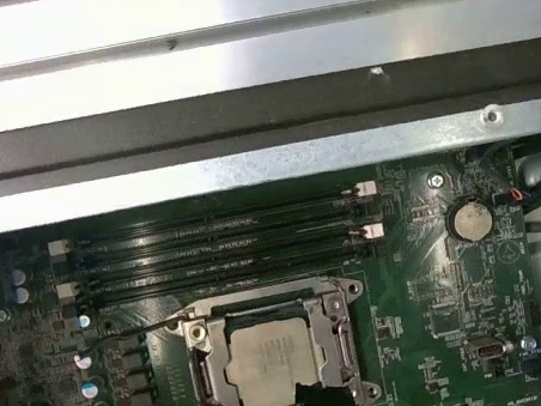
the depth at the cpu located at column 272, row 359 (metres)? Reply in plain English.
The camera is separated from the cpu located at column 272, row 359 by 0.238 m.
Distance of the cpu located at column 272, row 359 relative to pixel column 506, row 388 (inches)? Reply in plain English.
The direct distance between pixel column 506, row 388 and the cpu located at column 272, row 359 works out to 5.2 in.
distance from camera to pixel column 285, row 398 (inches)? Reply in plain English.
Pixel column 285, row 398 has a depth from the camera of 9.4 in.
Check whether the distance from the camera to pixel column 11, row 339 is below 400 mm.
yes
